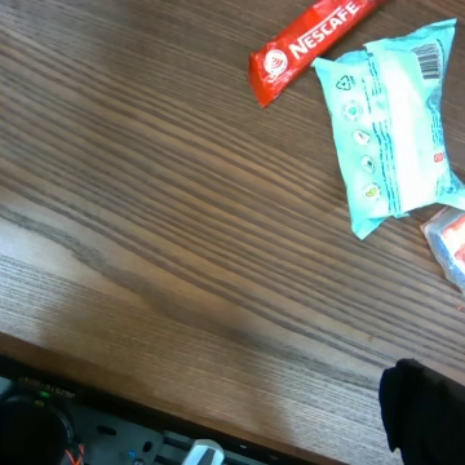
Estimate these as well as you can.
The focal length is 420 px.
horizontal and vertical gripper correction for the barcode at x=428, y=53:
Right by 14.1 cm, up by 5.9 cm.
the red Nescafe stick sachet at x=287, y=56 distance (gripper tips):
23.3 cm.
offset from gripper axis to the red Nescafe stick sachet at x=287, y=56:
Right by 6.2 cm, up by 5.6 cm.
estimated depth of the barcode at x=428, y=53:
24.4 cm.
